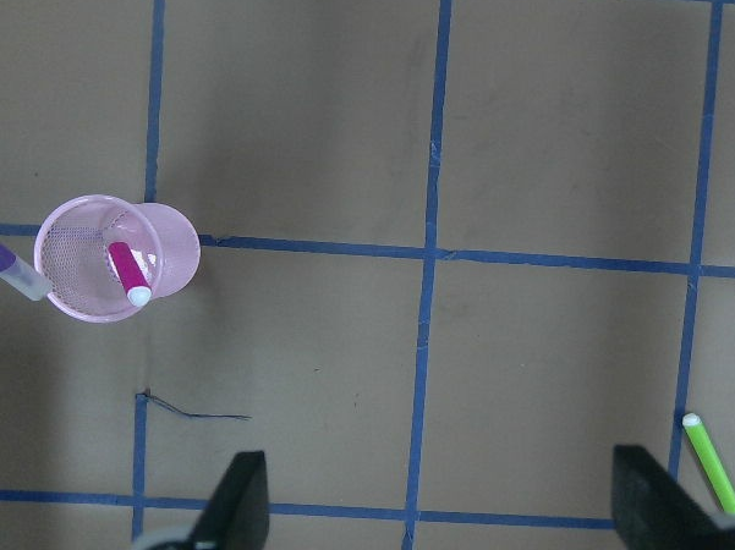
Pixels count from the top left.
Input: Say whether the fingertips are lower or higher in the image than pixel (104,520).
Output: Higher.
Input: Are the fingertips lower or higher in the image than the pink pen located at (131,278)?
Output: Lower.
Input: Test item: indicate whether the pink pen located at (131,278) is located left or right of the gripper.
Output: left
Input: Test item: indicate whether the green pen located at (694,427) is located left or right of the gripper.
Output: right
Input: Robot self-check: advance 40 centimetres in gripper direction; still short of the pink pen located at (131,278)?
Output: No.
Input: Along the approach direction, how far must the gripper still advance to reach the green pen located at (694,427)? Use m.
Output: 0.336
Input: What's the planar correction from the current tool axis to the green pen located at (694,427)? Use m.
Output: 0.256 right; 0.133 down
